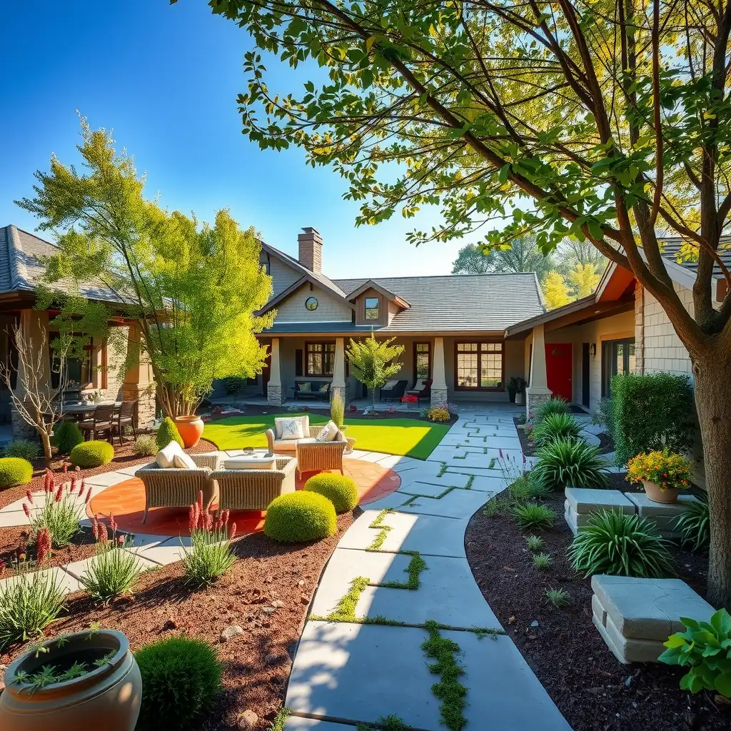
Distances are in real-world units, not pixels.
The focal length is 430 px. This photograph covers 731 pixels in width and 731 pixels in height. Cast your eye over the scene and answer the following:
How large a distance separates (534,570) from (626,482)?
3348 millimetres

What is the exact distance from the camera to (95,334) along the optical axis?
420 inches

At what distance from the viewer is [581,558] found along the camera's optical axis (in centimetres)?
422

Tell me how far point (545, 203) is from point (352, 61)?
1.50 meters

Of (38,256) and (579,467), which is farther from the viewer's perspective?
(38,256)

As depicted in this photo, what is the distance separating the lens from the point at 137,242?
33.3 ft

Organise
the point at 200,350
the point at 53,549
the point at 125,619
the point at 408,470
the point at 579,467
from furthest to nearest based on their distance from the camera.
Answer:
the point at 200,350
the point at 408,470
the point at 579,467
the point at 53,549
the point at 125,619

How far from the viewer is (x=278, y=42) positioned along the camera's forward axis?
10.7 feet

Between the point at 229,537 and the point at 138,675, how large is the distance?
3.49 metres

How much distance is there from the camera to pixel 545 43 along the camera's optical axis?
3850 millimetres

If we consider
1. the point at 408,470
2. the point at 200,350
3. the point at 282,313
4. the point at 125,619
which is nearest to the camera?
the point at 125,619

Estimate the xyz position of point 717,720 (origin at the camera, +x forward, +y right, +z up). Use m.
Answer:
(2.48, 2.03, -2.05)

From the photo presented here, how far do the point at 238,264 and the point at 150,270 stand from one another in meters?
2.04

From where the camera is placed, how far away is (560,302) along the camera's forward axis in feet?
88.9

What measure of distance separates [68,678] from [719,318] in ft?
16.2

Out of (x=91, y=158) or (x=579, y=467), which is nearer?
(x=579, y=467)

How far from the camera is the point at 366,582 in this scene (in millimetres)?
4234

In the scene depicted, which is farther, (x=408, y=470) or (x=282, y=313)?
(x=282, y=313)

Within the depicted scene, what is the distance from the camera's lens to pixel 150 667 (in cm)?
261

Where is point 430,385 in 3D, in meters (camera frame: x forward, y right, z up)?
(18.75, 2.85, -0.86)

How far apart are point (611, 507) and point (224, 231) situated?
33.4 ft

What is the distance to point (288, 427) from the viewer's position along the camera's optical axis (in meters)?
8.98

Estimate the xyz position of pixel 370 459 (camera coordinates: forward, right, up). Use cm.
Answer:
(952, 10, -208)
